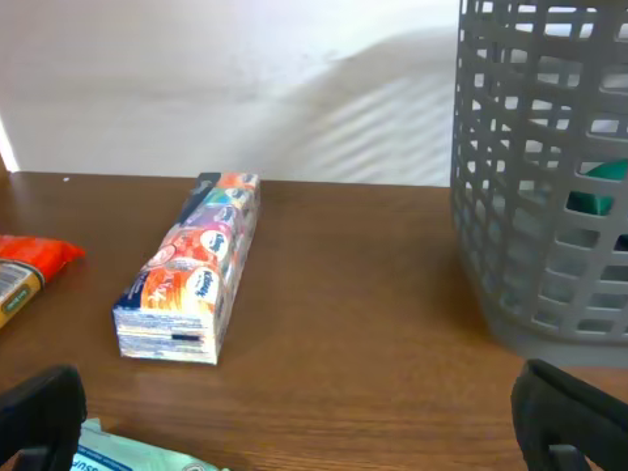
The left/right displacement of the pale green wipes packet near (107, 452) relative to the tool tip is 10.9 cm to the left.
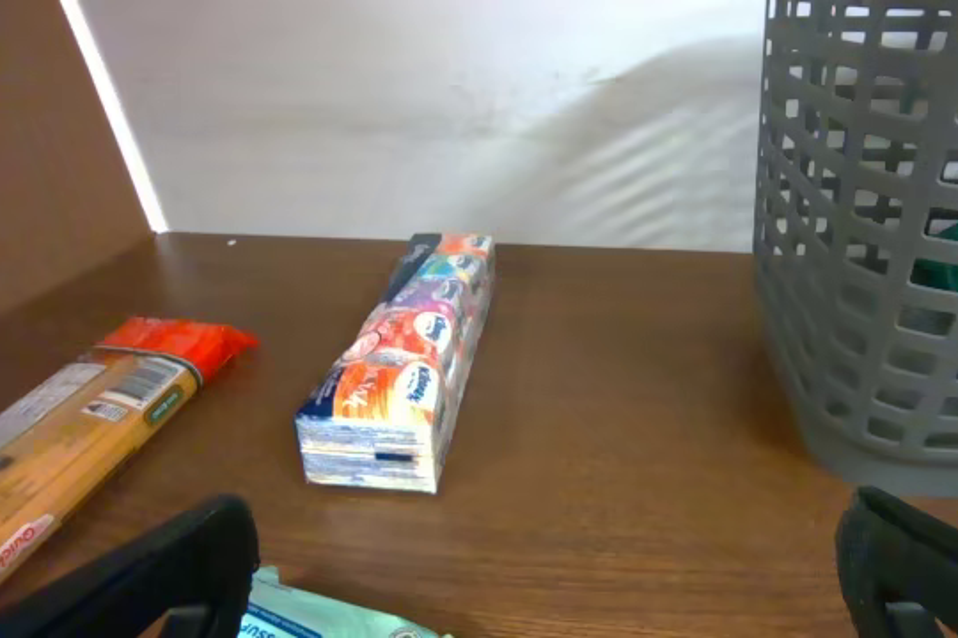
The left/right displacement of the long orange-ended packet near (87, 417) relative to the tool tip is 27.9 cm to the left.
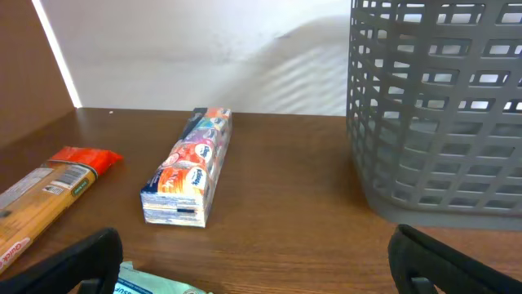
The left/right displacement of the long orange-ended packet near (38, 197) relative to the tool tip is 28.1 cm to the left.
